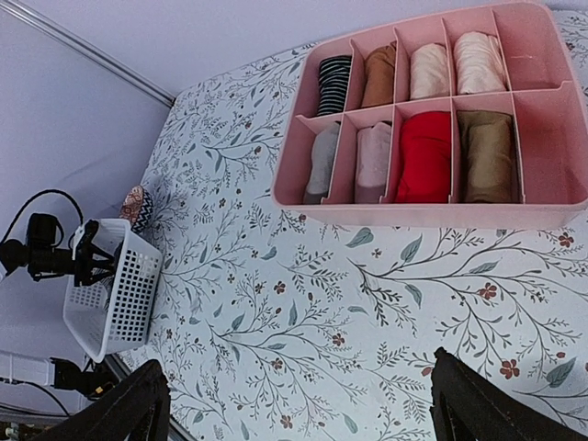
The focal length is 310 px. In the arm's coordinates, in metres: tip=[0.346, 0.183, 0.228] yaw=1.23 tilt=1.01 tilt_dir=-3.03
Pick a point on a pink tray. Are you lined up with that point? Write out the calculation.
Pink tray: pixel (544, 98)
Where the gripper would land if it went straight down: (434, 351)
Offset right in the image ≈ 0.161 m
Offset up in the image ≈ 0.187 m
Image right, in the arm's axes = (cos(yaw), sin(yaw)) = (cos(1.23), sin(1.23)) = (0.334, 0.942)
Image up, in the arm's axes = (-sin(yaw), cos(yaw)) = (-0.942, 0.334)
Move = offset right × image right + offset up × image up = 0.161 × (0.334, 0.942) + 0.187 × (-0.942, 0.334) = (-0.122, 0.214) m
Goal = tip + move = (0.346, 0.183) + (-0.122, 0.214) = (0.224, 0.397) m
Distance to move = √((-0.122)² + 0.214²) = 0.246 m
Lined up (within 0.02 m)? 0.246 ≥ 0.02, so no
